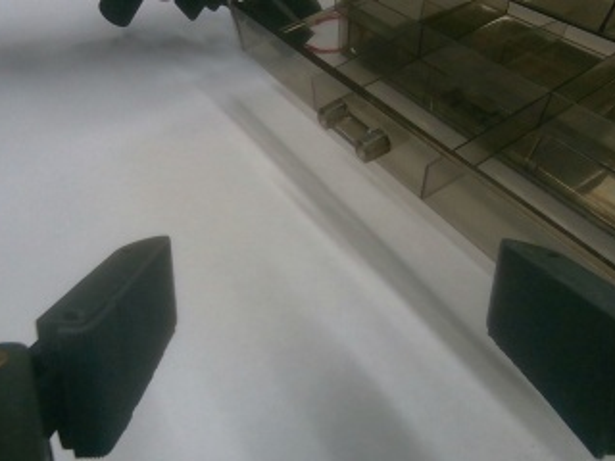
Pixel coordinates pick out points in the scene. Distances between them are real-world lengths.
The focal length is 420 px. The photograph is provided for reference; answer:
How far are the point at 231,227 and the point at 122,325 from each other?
0.128m

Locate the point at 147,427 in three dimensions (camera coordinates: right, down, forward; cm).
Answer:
(-5.5, 6.7, 14.0)

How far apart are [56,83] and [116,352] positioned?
280 mm

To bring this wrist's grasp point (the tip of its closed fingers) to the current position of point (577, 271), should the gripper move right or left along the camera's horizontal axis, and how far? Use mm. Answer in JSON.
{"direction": "right", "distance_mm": 48}

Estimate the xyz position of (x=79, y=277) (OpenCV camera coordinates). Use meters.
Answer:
(-0.100, 0.021, 0.179)

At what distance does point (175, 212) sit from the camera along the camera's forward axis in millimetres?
203

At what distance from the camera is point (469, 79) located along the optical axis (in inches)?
8.31

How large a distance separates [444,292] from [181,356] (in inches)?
4.22

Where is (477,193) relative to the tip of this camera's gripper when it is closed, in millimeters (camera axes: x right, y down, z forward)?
(50, -19, 25)

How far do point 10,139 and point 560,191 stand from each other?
0.301 meters

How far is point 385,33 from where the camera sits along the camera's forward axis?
246mm

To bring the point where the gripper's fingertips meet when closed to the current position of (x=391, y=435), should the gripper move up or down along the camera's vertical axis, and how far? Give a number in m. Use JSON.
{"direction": "down", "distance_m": 0.061}

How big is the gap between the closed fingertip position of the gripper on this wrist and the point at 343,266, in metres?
0.070

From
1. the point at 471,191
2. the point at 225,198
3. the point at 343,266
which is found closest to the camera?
the point at 471,191

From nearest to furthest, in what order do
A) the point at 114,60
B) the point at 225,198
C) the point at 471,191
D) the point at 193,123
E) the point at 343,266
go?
1. the point at 471,191
2. the point at 343,266
3. the point at 225,198
4. the point at 193,123
5. the point at 114,60

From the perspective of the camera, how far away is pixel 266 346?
0.159 m

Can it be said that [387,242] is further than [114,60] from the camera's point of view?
No

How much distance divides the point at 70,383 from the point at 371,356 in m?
0.115

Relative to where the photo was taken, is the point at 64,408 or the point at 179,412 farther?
the point at 179,412

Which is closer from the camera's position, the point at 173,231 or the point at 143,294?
the point at 143,294

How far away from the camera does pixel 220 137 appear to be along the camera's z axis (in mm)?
238

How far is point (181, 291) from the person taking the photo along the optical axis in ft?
0.573

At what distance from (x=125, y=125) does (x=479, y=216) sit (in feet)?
0.670

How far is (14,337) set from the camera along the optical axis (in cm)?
16.2

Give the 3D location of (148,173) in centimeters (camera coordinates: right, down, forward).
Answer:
(-8.5, -3.0, 22.0)

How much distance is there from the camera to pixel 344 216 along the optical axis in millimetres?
199

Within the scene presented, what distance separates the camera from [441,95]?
0.232 m
